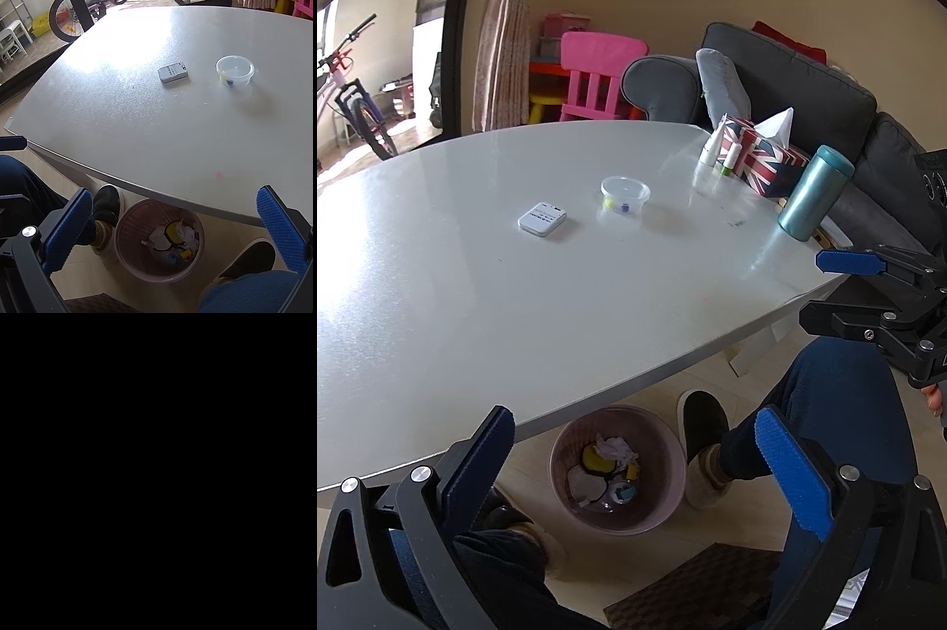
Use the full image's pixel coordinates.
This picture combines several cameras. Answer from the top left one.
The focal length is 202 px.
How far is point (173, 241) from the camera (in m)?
0.553
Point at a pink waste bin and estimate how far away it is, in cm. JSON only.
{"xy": [154, 274], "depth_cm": 41.6}
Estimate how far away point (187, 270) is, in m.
0.361
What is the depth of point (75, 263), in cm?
57.1
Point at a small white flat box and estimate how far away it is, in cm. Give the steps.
Location: (173, 72)
Opposite edges: (159, 76), (186, 67)
Apparent size = sqrt((186 - 159)^2 + (76 - 67)^2) = 28 px
Physical size: about 4.8 cm
Distance from the camera = focal length * physical size / apparent size = 202 * 4.8 / 28 = 34.6 cm
